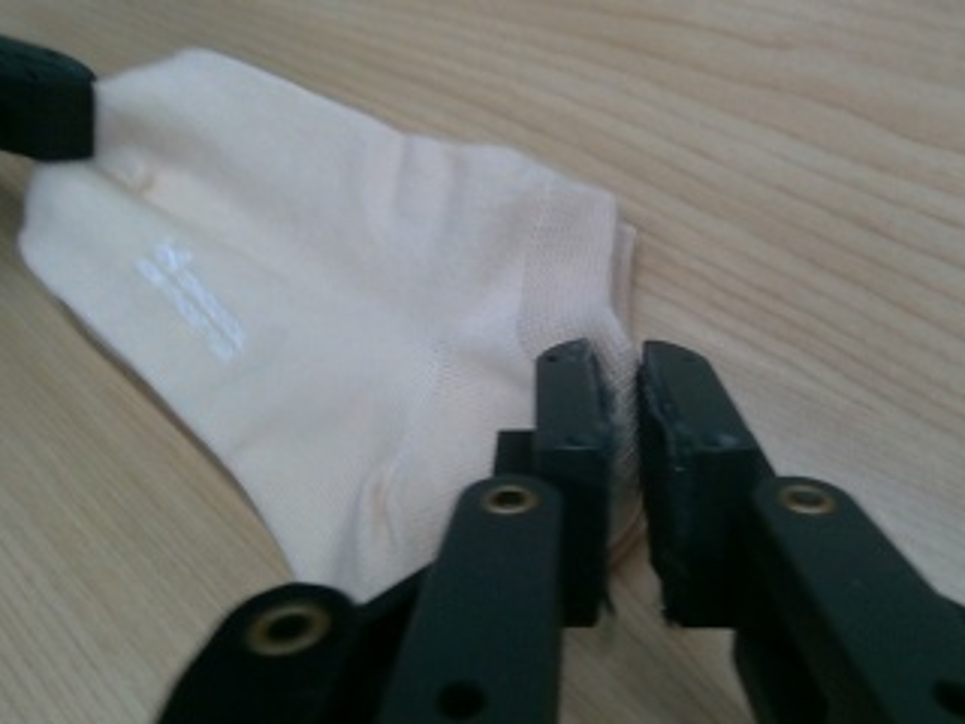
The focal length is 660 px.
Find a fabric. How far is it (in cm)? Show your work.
Position in the image: (330, 269)
Endpoints: (179, 411), (482, 148)
Size in the image = sqrt((482 - 179)**2 + (411 - 148)**2) = 401 px
Physical size ~ 8.2 cm
Distance from the camera = focal length * physical size / size in the image = 660 * 8.2 / 401 = 13.5 cm
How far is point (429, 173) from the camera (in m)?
0.136
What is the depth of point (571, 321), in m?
0.103
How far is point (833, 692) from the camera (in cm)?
5.1
